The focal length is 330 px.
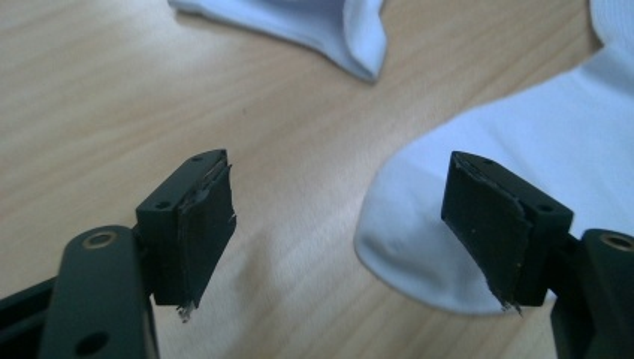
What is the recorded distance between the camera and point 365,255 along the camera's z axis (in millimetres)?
129

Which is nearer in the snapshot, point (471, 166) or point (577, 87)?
point (471, 166)

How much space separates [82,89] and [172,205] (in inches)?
5.55

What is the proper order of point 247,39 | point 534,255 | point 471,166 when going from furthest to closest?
point 247,39 > point 471,166 > point 534,255

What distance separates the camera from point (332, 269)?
4.98 inches

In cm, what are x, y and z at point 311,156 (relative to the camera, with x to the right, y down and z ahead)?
(-0.2, -1.1, 14.8)

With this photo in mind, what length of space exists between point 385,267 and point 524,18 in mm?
171

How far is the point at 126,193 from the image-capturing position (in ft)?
0.46

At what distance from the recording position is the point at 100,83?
6.64 inches

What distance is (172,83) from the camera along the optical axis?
168 mm

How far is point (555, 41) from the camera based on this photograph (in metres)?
0.18

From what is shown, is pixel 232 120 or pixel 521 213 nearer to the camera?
pixel 521 213

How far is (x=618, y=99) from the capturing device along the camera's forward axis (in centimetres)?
15.7

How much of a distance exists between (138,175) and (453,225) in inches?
5.17

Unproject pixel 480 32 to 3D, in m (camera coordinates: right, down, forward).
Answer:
(0.093, -0.084, 0.184)

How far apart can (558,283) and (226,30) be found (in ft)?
0.62

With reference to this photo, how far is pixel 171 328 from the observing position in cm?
11.7

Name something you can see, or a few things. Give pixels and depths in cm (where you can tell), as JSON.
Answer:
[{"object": "folded white sock", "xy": [329, 26], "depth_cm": 16.5}, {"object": "flat white sock", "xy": [524, 172]}]
